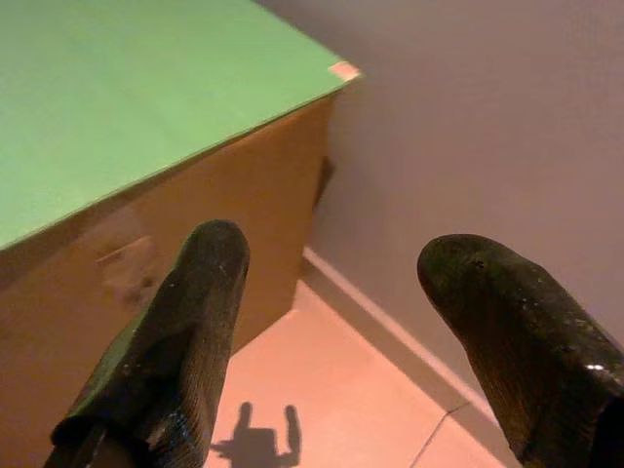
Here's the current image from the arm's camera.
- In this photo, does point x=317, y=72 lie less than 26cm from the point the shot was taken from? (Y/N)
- N.
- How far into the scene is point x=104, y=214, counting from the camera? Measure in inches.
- 11.4in.
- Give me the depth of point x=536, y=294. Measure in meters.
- 0.067m.
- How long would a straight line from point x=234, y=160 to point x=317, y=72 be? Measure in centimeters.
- 13.8cm.
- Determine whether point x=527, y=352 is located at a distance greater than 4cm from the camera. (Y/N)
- Y.
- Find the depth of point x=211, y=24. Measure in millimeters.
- 441mm.
